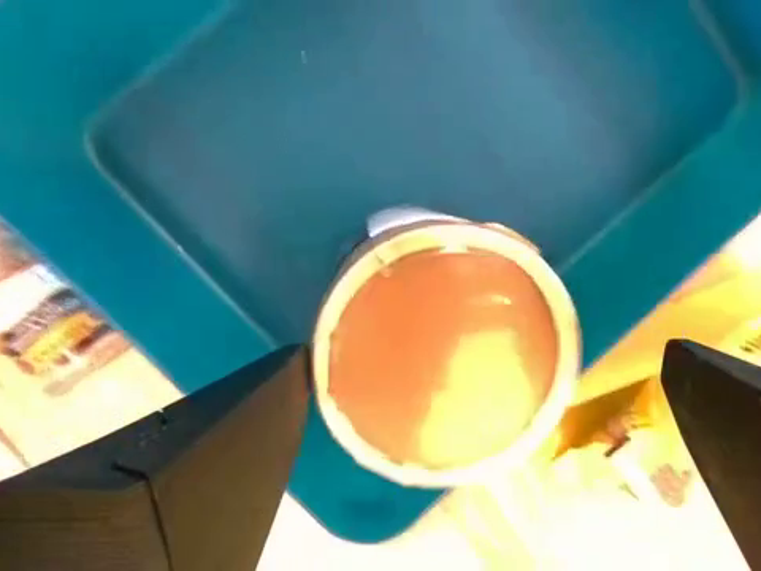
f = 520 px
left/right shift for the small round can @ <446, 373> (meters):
left 0.012
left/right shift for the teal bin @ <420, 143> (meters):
left 0.023
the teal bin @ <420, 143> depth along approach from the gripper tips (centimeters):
12.3
